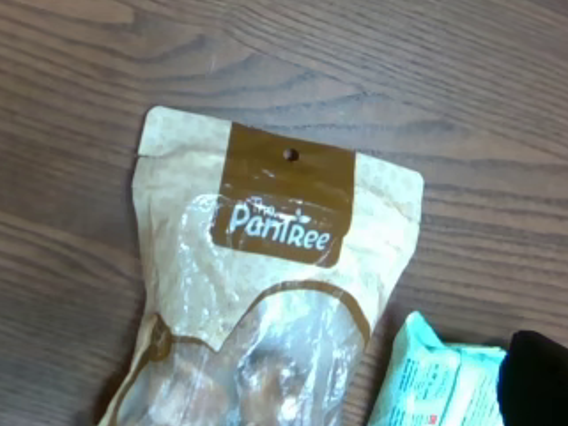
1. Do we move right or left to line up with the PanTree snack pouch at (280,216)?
Right, that's it.
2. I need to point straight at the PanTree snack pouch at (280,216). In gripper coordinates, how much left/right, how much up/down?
Shift 30 millimetres to the right and 81 millimetres down.
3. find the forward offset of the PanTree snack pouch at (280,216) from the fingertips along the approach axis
It's 171 millimetres.
